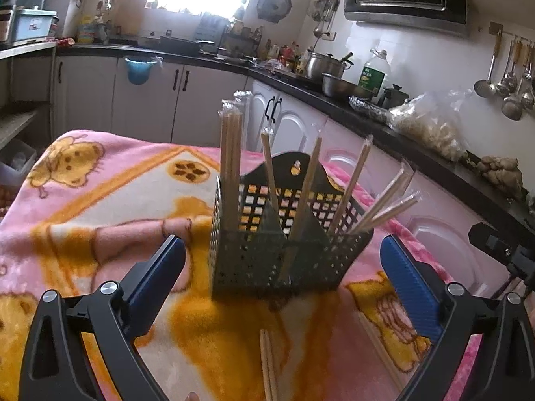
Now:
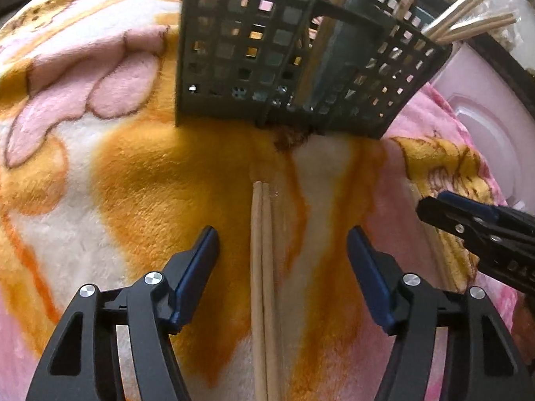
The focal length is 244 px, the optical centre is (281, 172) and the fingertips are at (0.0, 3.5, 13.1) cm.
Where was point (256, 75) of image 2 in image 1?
[254, 274]
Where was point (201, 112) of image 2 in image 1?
[225, 292]
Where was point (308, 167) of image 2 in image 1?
[289, 319]
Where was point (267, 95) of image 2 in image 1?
[262, 282]
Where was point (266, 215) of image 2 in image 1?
[268, 346]
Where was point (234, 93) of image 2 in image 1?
[243, 282]
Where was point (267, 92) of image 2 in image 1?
[262, 280]
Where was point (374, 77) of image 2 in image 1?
[324, 262]
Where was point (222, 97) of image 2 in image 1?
[237, 284]
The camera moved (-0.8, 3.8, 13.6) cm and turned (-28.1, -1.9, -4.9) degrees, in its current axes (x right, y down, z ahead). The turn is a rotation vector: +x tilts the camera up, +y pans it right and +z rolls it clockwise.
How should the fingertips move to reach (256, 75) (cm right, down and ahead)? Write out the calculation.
In image 1: (254, 274)
Lens distortion: too large to triangulate
Depth ≈ 13.5 cm
Right of the camera ≈ -1.5 cm
Down from the camera ≈ -5.7 cm
Offset = (right, down, depth) - fingertips = (-1.5, -5.7, 13.5) - (0.0, 3.5, 13.1) = (-1.5, -9.2, 0.4) cm
Between the fingers? no
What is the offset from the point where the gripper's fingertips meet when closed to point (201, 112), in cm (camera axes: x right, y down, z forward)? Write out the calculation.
In image 1: (225, 292)
Lens distortion: too large to triangulate
Depth ≈ 14.8 cm
Right of the camera ≈ -5.2 cm
Down from the camera ≈ -3.9 cm
Offset = (right, down, depth) - fingertips = (-5.2, -3.9, 14.8) - (0.0, 3.5, 13.1) = (-5.2, -7.4, 1.7) cm
Between the fingers? no
